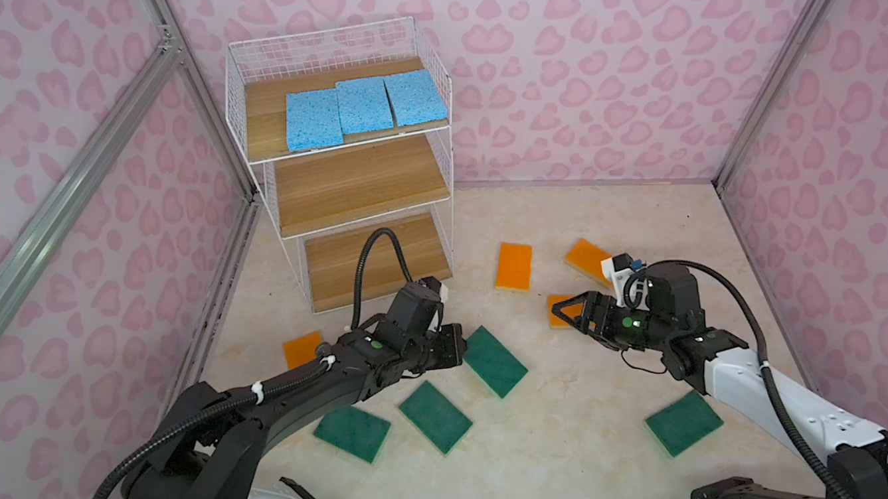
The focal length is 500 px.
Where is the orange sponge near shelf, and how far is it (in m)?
(514, 262), 1.073 m
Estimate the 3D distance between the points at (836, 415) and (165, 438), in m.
0.610
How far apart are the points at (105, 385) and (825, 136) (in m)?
1.332
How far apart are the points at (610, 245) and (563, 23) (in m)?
0.482
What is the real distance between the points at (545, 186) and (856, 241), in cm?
61.9
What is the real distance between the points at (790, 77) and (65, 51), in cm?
127.0
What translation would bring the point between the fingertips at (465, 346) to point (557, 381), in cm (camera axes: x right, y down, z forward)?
17.0, 7.5, 4.1
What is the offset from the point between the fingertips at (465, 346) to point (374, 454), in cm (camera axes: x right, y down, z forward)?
-15.0, 16.8, -5.0
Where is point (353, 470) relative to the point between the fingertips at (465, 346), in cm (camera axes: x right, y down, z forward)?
-18.5, 19.4, -5.2
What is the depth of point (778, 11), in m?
0.935
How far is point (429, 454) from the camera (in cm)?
83.4
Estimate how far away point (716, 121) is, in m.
1.129
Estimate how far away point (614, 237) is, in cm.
113.1
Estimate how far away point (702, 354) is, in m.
0.612
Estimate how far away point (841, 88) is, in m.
0.883
